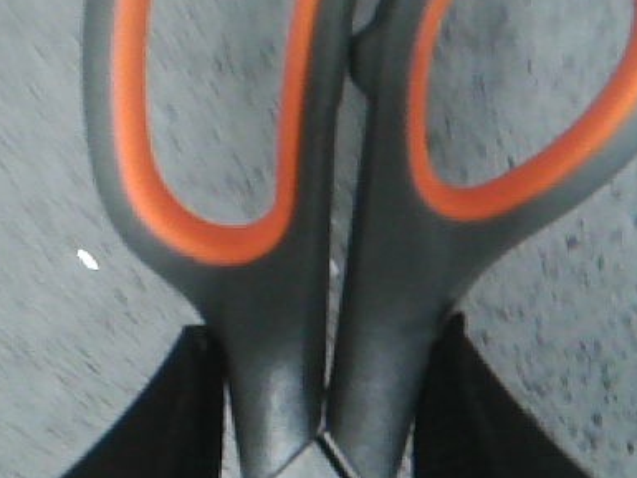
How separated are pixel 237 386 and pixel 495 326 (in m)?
0.14

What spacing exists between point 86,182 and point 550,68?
0.15 meters

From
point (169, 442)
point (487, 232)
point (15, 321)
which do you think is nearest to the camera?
point (169, 442)

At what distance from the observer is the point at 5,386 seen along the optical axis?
0.970ft

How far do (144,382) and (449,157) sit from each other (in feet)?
0.42

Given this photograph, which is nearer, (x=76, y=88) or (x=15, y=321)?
(x=76, y=88)

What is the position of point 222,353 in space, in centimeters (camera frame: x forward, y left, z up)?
(11.0, 1.3, -1.5)

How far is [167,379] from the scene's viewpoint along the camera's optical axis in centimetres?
9.8

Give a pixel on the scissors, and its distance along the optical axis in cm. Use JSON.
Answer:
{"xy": [326, 126], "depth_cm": 10.4}

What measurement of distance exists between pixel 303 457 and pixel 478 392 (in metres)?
0.04

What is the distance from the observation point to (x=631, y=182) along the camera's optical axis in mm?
216

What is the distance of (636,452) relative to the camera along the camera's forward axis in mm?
232

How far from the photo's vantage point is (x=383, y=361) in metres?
0.11

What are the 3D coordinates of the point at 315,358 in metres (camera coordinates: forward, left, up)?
(0.115, 0.000, -0.016)

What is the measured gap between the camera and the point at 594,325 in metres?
0.23

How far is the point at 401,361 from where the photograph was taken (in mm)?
112

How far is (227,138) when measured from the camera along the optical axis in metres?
0.25

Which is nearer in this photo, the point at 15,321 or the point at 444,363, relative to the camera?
the point at 444,363
